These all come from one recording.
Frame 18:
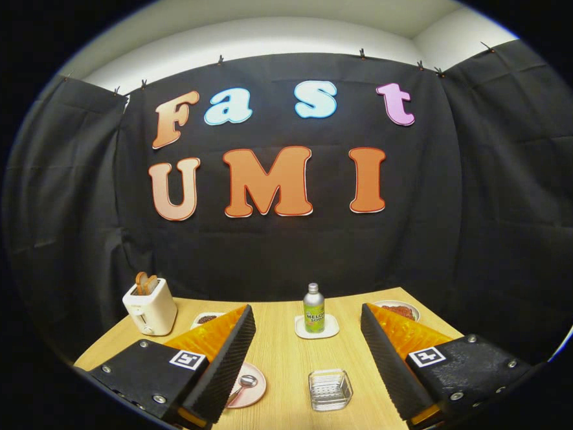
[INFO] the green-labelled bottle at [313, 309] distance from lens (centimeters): 51.1
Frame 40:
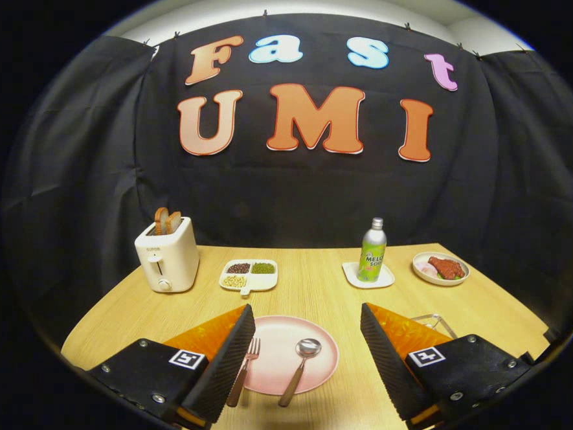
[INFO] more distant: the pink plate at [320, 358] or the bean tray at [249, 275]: bean tray
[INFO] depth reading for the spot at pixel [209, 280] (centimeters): 53.3
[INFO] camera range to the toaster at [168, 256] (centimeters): 42.2
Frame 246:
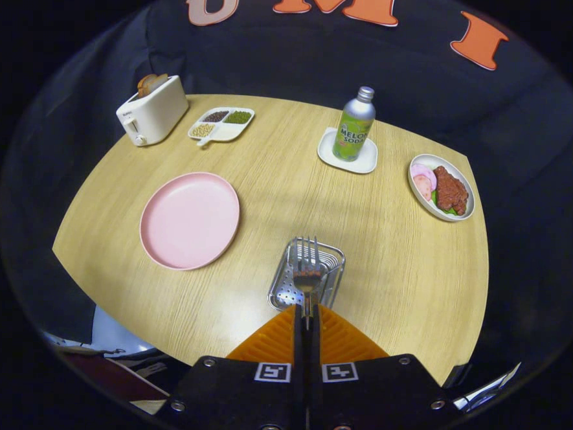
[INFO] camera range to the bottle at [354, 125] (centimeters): 33.3
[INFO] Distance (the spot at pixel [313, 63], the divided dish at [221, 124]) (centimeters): 34.9
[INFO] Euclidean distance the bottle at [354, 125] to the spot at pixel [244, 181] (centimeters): 24.1
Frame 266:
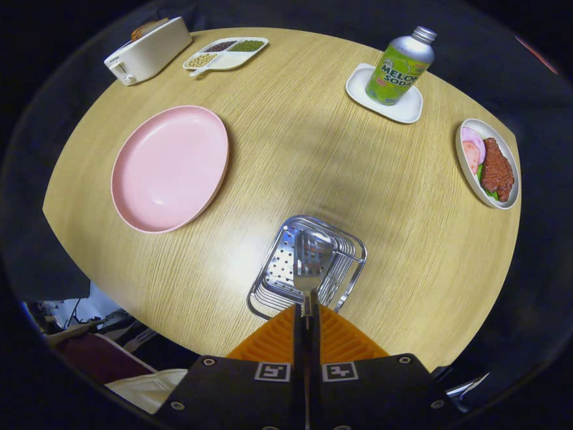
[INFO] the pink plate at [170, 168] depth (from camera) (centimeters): 26.8
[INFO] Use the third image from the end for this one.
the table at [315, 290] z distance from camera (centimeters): 49.2
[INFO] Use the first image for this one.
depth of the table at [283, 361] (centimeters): 41.4
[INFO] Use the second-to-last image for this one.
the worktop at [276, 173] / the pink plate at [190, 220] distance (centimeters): 19.8
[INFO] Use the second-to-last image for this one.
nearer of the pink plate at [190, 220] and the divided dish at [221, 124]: pink plate
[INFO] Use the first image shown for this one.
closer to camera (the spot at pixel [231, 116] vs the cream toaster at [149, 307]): cream toaster at [149, 307]
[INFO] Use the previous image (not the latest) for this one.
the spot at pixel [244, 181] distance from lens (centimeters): 41.2
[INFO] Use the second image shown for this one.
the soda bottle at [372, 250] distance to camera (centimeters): 46.9
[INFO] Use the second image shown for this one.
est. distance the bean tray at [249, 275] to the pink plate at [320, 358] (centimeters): 31.6
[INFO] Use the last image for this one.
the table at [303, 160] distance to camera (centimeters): 26.8
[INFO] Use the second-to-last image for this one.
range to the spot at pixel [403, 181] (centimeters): 41.6
